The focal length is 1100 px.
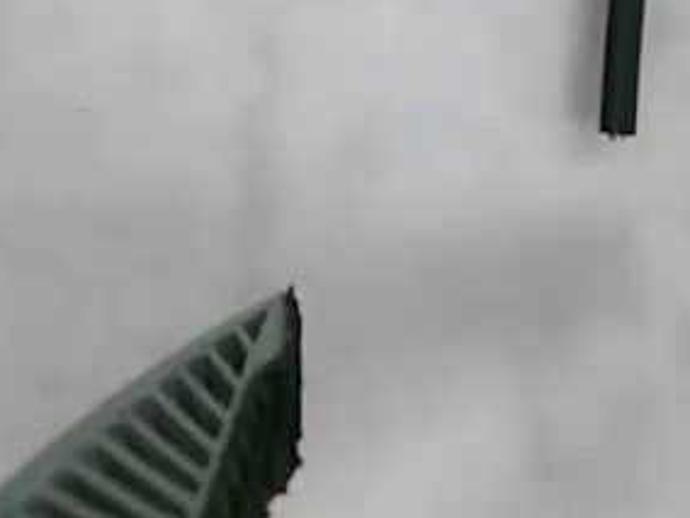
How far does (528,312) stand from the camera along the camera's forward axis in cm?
13.3

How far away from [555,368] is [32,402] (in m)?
0.065

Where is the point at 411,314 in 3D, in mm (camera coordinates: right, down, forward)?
(8, 7, 134)

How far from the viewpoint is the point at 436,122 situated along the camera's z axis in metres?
0.129

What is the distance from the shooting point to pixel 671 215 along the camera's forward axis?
12.8 cm

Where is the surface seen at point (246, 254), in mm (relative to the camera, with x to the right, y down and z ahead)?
(-12, -1, 135)

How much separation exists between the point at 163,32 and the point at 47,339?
0.135 feet

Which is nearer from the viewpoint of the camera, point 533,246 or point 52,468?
point 52,468

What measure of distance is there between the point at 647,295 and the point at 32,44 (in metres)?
0.079

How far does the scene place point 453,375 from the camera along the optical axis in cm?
13.6

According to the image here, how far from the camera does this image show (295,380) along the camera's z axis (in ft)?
0.395

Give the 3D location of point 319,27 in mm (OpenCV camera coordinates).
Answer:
(-3, -27, 127)

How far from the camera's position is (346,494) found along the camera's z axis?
0.140 m

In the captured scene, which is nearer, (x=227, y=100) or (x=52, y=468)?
(x=52, y=468)

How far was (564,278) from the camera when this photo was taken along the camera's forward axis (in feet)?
0.431

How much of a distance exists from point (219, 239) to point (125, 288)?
0.014 meters

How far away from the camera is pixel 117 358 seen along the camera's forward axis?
0.459 ft

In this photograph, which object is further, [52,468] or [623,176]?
[623,176]

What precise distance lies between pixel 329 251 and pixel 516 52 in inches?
1.28

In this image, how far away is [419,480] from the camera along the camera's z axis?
0.139 m
